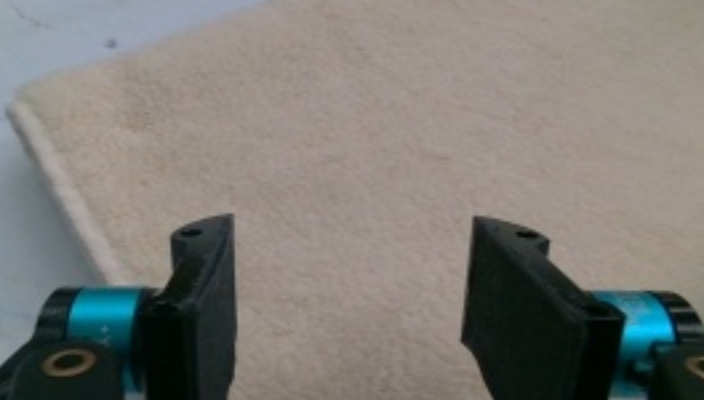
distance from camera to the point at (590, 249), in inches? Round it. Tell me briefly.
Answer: The z-distance from the camera to the point at (590, 249) is 7 in.
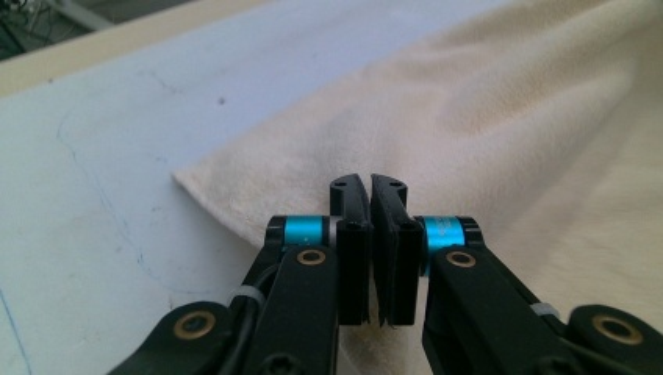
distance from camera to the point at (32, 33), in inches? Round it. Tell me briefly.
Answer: The z-distance from the camera to the point at (32, 33) is 53 in.
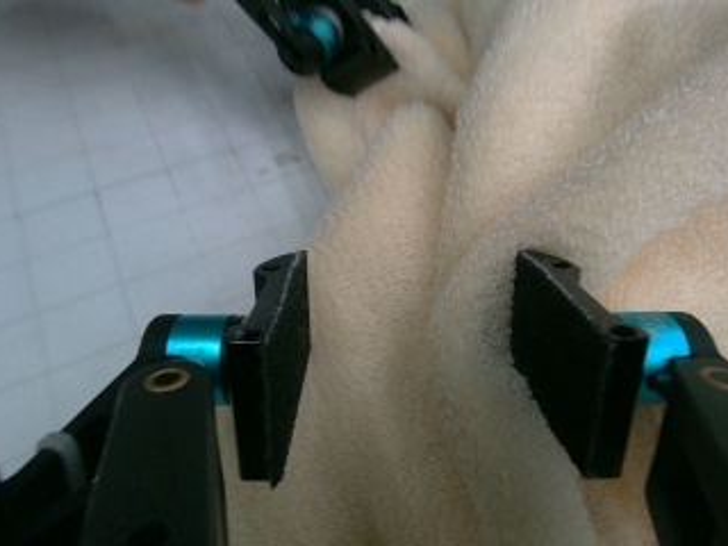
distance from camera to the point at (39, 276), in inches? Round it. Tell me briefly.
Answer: The z-distance from the camera to the point at (39, 276) is 5 in.
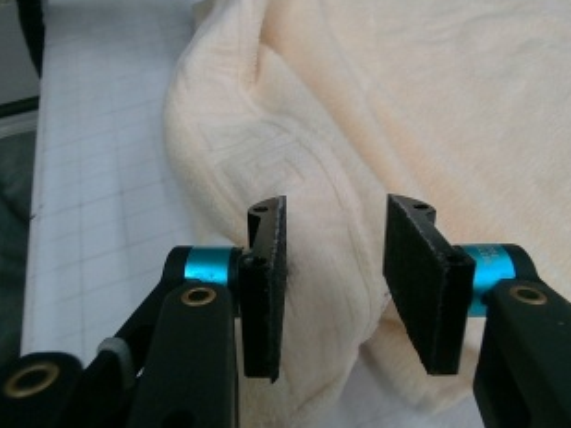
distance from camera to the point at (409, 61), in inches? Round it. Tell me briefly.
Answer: The z-distance from the camera to the point at (409, 61) is 11 in.
